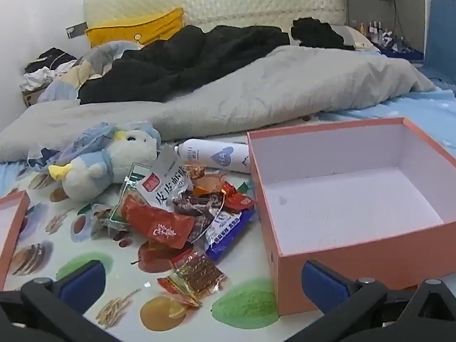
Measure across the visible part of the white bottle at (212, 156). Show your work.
True size: about 5.8 cm
Edge pixels: (211, 167), (215, 140)
Size in the image = sqrt((215 - 211)^2 + (167 - 140)^2) = 27 px
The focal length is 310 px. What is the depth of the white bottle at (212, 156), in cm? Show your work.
Distance = focal length * true size / size in the image = 310 * 5.8 / 27 = 66.6 cm
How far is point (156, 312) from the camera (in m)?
0.399
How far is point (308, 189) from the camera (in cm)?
56.9
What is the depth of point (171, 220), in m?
0.510
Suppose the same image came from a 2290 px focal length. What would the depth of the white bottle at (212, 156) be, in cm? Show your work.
Distance = focal length * true size / size in the image = 2290 * 5.8 / 27 = 491.9 cm
